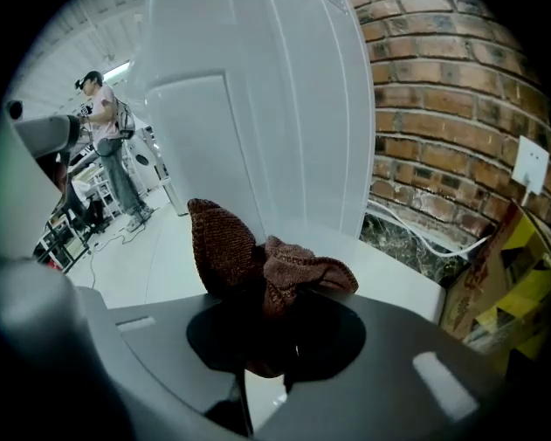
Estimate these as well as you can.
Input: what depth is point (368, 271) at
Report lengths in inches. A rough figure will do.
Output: I'd say 13in.
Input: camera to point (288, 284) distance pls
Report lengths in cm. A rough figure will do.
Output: Depth: 8cm.
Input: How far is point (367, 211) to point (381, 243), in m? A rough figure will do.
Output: Roughly 0.12m in a straight line.
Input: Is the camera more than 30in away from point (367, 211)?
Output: No.
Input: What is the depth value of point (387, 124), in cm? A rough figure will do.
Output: Approximately 21cm.
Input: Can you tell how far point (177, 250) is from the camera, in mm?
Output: Looks like 572mm.
